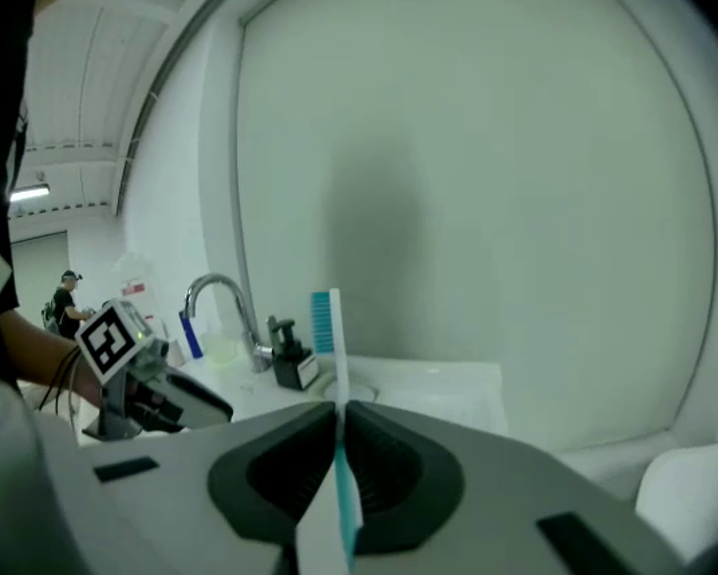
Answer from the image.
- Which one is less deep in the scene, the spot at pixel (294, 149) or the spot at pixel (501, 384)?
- the spot at pixel (501, 384)
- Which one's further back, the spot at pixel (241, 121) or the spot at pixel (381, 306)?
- the spot at pixel (241, 121)
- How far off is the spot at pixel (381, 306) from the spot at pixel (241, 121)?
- roughly 0.899 m
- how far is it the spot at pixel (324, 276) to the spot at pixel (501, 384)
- roughly 0.476 m
